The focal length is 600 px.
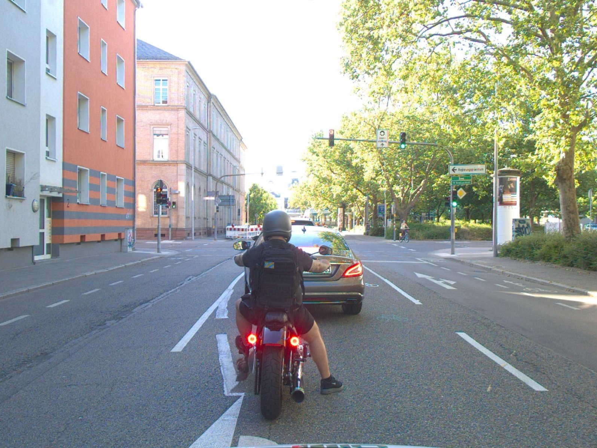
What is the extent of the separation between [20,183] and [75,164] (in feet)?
14.3

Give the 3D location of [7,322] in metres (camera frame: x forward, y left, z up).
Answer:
(9.73, 4.66, -1.50)

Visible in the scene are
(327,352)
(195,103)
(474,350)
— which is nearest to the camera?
(327,352)

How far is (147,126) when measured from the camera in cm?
4825

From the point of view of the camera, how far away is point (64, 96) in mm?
21967

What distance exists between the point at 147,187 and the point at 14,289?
35342 millimetres

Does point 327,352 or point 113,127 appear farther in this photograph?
point 113,127

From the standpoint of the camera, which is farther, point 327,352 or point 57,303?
point 57,303

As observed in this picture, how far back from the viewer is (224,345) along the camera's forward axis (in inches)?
299

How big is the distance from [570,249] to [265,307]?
56.5 ft

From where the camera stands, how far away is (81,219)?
77.9 feet

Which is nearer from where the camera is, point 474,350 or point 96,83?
point 474,350

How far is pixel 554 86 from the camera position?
60.5ft

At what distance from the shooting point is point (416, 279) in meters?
16.6

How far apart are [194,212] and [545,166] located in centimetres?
3729

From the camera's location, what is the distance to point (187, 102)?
165 feet

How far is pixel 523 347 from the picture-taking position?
7.63 meters

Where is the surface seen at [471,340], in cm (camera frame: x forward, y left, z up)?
(794, -229, -147)

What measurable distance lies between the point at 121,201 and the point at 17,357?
2325cm

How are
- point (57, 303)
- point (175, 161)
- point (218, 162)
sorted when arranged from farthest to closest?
point (218, 162) → point (175, 161) → point (57, 303)

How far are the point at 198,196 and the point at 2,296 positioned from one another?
42.7m

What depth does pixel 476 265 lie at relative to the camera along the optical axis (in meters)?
23.1

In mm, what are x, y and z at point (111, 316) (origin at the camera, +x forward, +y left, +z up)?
(10302, 3184, -1496)
